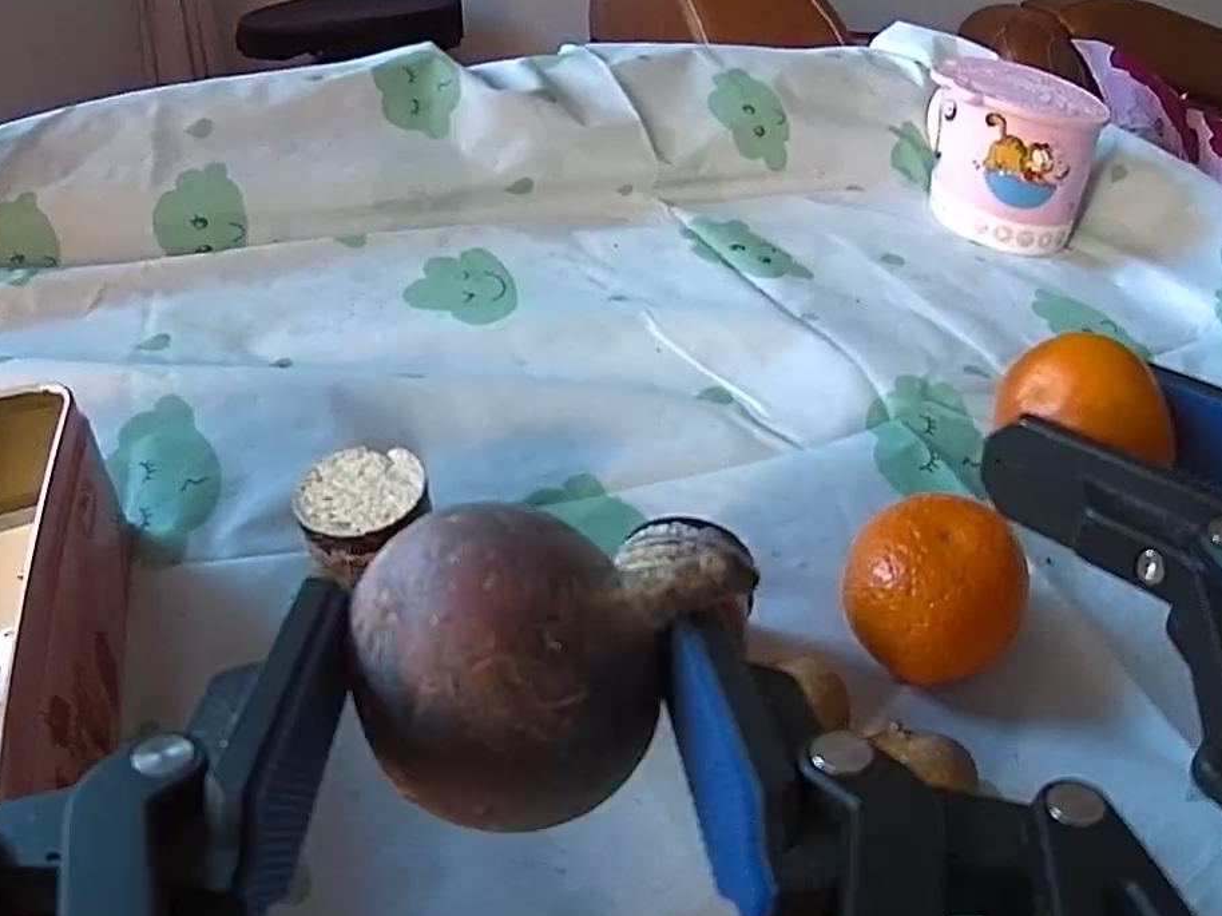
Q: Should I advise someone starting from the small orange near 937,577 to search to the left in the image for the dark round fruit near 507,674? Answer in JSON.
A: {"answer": "yes"}
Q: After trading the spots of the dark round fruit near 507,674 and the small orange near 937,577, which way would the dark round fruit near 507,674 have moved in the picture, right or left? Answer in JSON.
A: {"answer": "right"}
